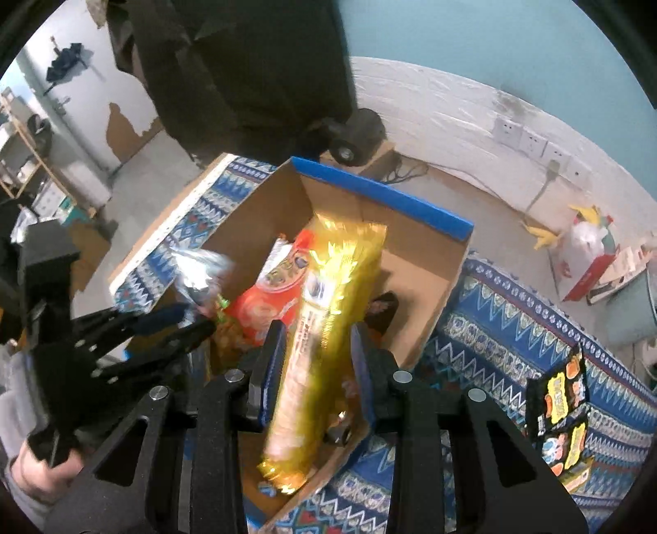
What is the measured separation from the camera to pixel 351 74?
688 millimetres

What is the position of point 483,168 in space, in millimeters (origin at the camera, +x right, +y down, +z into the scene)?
(545, -321, 662)

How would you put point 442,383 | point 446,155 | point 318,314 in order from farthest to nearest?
point 446,155
point 442,383
point 318,314

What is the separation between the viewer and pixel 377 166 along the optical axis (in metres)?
0.81

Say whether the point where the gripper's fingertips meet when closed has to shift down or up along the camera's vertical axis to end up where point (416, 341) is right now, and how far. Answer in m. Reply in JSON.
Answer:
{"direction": "down", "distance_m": 0.045}

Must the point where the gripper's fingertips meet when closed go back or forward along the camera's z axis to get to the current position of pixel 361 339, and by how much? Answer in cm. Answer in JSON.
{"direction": "back", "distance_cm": 3.0}

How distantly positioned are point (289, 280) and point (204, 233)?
271mm

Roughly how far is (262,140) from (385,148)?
1.460 ft

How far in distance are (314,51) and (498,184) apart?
0.71 m

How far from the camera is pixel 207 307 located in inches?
7.50

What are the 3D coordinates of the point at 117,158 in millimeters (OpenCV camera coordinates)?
(-1828, -978, 1606)

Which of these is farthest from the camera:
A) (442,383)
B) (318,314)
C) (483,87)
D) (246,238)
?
(483,87)

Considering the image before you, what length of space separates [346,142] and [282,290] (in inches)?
25.43

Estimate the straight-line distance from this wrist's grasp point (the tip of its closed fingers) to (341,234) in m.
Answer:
0.07

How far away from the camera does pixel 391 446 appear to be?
7.68 inches

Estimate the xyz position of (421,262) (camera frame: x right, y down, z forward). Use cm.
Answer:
(12.2, -0.4, 28.2)

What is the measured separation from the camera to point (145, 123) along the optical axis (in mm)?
1661

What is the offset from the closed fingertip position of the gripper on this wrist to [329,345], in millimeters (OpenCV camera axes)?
(6, 12, 22)

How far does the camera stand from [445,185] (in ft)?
2.63

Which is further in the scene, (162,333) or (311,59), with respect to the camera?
(311,59)

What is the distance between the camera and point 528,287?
233 millimetres

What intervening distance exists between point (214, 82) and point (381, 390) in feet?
2.03

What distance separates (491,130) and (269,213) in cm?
69.9

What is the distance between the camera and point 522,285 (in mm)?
236

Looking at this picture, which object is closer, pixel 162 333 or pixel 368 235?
pixel 368 235

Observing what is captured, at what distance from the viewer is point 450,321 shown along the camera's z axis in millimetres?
243

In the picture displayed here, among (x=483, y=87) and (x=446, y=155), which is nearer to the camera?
(x=483, y=87)
